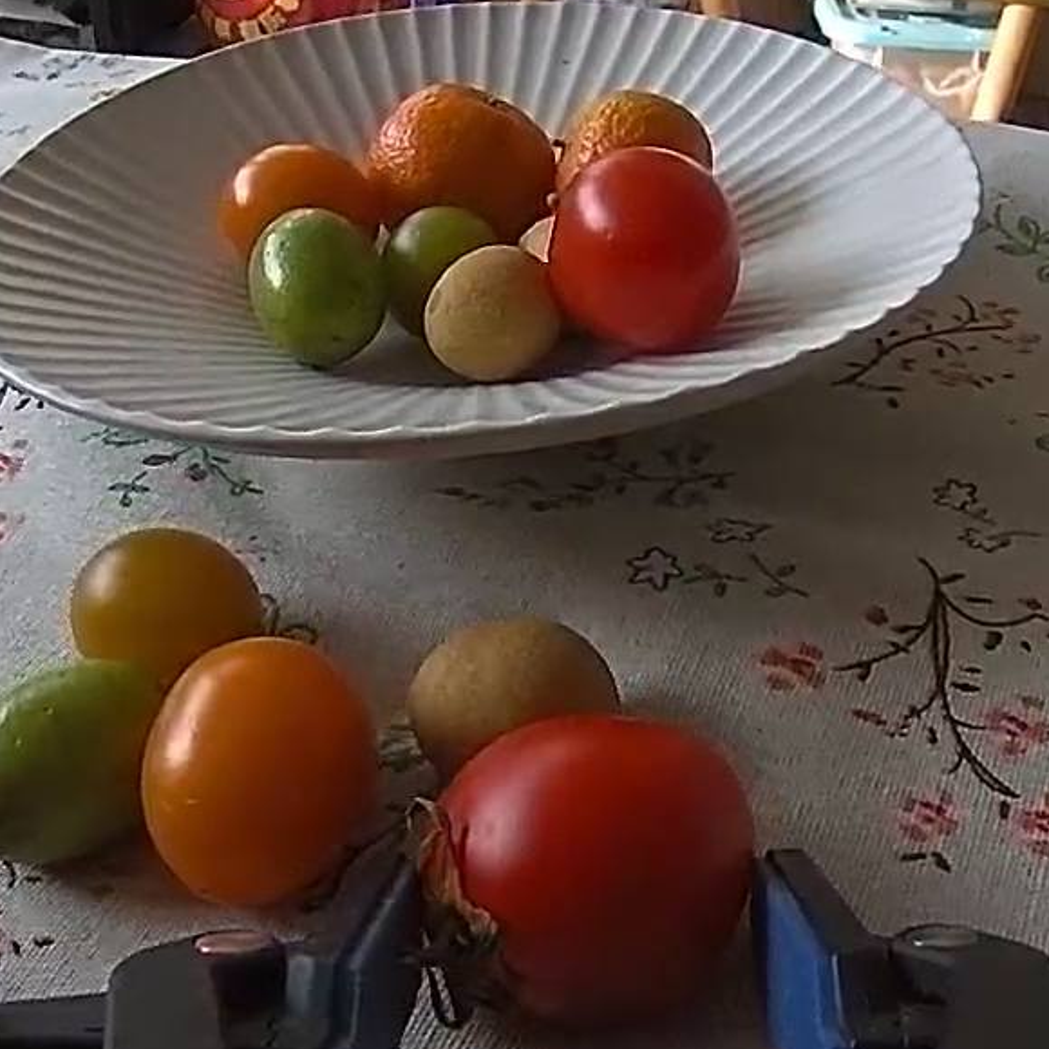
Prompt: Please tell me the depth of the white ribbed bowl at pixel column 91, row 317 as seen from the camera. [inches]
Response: 9.7in

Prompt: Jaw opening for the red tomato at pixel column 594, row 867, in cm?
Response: 3.0cm

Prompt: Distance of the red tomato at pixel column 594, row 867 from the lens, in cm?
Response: 13.0cm

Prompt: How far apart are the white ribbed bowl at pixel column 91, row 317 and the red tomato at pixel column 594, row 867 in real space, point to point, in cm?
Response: 17.0cm

